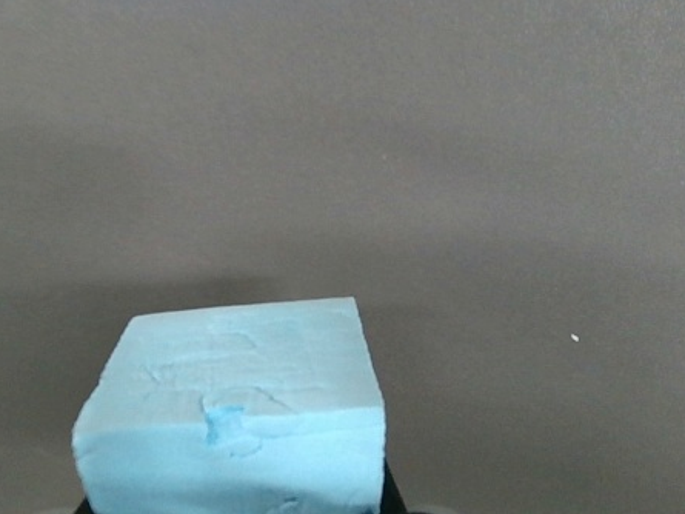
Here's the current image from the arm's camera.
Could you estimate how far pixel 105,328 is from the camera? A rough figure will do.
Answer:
Maybe 0.21 m.
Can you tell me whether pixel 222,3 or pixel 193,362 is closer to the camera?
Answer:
Pixel 193,362 is closer to the camera.
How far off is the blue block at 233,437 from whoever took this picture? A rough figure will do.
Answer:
Looks like 0.11 m.
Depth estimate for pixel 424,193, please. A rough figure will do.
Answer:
Pixel 424,193 sits about 0.20 m away.
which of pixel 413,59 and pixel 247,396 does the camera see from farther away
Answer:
Pixel 413,59 is the more distant one.
